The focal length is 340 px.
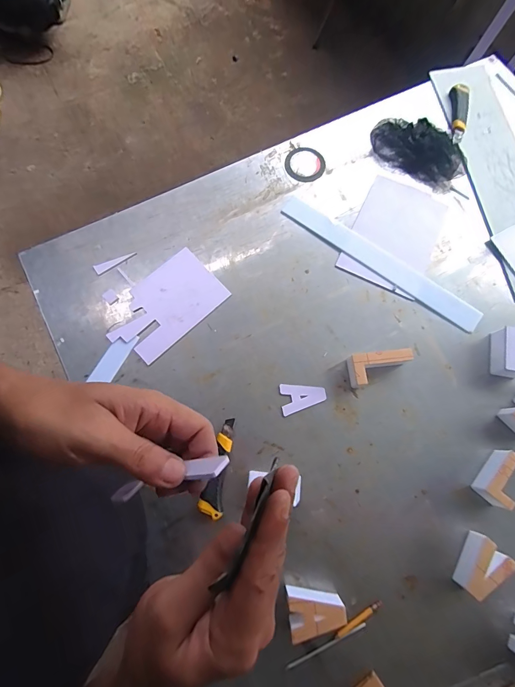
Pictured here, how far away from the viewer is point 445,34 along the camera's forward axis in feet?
4.936

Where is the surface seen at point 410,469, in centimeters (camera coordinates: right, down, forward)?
(27.2, 22.4, 61.1)

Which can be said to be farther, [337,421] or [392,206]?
[392,206]

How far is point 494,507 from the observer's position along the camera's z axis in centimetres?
60.3

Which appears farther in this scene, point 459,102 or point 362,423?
point 459,102

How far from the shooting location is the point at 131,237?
2.322 feet

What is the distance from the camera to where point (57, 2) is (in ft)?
6.276

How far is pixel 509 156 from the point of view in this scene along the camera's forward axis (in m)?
0.785

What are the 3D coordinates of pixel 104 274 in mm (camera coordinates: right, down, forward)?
(-307, -138, 686)

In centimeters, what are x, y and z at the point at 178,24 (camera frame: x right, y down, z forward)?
(-44.0, -178.4, 191.5)

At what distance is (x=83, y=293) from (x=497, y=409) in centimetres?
82.4

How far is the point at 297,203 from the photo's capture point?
73.7 cm

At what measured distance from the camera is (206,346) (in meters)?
0.652

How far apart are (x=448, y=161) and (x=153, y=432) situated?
0.843 meters

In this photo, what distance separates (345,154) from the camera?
0.771 metres

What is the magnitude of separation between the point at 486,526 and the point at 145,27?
280.0 cm

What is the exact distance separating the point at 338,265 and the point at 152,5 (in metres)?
2.367

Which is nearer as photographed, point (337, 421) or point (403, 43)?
point (337, 421)

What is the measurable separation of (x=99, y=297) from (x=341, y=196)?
0.548 m

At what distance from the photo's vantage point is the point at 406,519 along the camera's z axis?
1.937 feet

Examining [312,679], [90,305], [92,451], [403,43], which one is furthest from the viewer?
[403,43]

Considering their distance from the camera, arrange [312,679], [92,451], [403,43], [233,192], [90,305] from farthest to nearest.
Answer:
[403,43] → [233,192] → [90,305] → [312,679] → [92,451]

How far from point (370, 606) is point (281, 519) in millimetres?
526
